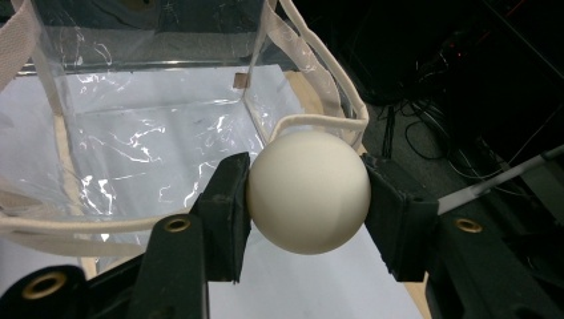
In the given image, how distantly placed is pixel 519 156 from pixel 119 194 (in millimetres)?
1776

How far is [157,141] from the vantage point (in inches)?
14.55

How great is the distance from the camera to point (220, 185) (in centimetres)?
8.0

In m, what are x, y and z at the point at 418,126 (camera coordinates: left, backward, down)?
(-0.782, -1.649, -0.184)

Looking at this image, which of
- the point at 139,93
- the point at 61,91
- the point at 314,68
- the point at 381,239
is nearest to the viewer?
the point at 381,239

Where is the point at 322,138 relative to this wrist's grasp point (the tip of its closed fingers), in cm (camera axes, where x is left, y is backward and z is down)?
(-0.4, 2.0, -1.3)

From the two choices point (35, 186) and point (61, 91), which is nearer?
point (35, 186)

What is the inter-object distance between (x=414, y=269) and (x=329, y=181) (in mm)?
32

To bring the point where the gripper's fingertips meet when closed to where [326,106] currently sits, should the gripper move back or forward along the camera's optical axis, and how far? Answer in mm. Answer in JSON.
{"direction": "forward", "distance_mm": 163}

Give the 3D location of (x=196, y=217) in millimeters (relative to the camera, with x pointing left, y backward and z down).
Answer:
(21, -72, 15)

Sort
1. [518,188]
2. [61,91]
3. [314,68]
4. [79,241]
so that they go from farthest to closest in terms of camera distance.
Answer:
[518,188], [61,91], [314,68], [79,241]

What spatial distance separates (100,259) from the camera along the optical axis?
276 millimetres

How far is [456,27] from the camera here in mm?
1495

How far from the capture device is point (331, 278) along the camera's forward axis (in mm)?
348

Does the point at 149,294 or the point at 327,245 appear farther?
the point at 327,245

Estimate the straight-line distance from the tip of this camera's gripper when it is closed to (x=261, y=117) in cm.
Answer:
34.5

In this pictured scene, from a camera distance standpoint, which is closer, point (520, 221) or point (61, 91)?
point (61, 91)

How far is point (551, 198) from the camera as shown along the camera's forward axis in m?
1.19

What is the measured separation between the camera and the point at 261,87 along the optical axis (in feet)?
1.60

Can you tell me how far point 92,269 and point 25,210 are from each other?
0.15 meters

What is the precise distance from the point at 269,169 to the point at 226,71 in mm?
424

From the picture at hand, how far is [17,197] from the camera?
15.5cm

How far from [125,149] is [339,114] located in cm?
25.9

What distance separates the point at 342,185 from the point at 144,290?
5.5 centimetres

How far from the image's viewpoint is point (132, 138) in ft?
1.18

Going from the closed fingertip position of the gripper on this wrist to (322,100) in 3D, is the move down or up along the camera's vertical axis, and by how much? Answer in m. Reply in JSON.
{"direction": "up", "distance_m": 0.064}

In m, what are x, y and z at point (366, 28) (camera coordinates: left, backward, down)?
(-0.425, -1.441, -0.654)
